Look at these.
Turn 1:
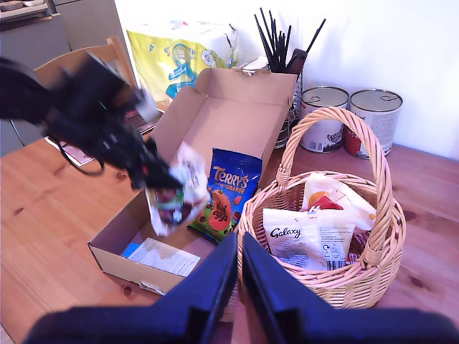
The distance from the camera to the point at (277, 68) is 73 cm.
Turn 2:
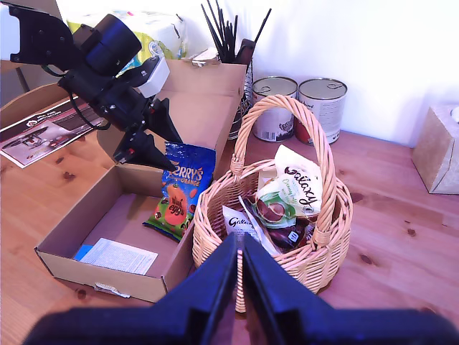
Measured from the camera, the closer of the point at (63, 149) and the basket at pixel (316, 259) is the basket at pixel (316, 259).
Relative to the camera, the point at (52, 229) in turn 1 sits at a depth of 60 cm.
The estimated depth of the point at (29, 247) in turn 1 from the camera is 57 cm.
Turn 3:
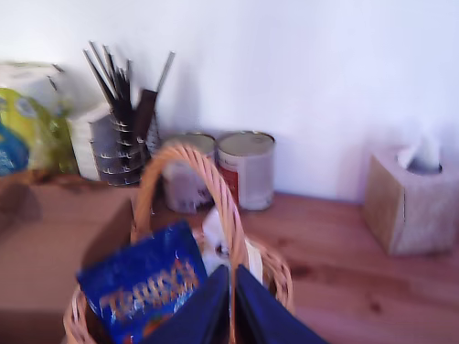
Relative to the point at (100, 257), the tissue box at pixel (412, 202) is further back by 9 cm.
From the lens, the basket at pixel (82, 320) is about 35 cm away.
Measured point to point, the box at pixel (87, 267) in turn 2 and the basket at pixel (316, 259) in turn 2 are 30 cm apart.
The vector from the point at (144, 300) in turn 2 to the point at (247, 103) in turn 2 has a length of 49 cm.
